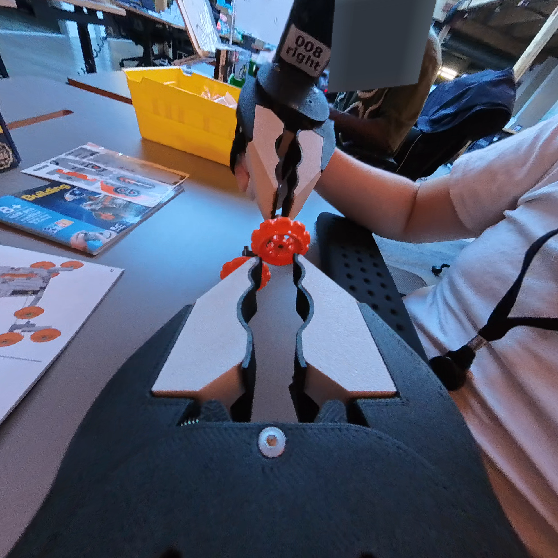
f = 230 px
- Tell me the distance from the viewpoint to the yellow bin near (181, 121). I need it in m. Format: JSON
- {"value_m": 0.427}
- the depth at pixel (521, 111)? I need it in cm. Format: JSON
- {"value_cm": 448.0}
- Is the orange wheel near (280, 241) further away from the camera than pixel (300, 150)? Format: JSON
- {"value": false}
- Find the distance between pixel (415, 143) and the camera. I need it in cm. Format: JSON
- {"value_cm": 104.0}
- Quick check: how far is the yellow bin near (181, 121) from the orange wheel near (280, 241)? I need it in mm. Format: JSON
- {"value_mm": 421}
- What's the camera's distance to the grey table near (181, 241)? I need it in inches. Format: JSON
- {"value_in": 11.3}
